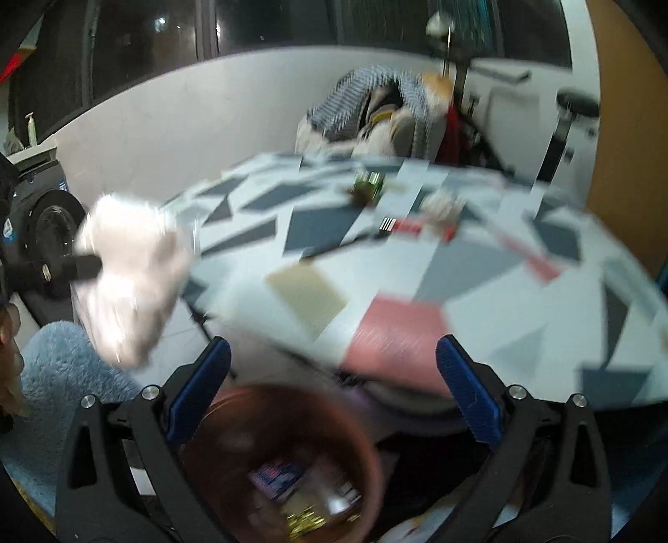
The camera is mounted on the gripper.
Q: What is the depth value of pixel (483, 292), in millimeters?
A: 196
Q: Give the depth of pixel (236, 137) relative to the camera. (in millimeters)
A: 1053
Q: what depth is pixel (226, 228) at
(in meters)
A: 0.339
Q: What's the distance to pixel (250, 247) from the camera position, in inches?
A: 11.4
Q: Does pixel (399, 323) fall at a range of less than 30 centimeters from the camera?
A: yes
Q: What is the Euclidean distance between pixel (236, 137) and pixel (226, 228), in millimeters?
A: 967
